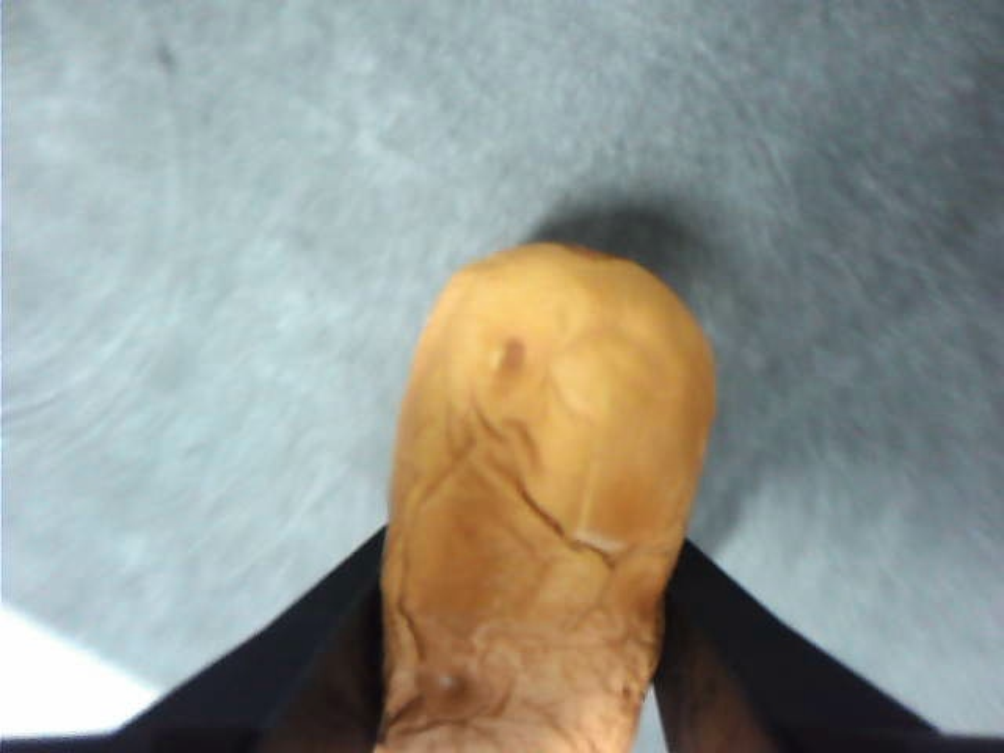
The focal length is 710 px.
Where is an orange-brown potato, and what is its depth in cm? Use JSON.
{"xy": [540, 485], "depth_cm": 10.0}
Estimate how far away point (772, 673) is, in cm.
7.5
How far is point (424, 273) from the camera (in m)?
0.14
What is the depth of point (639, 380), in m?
0.10
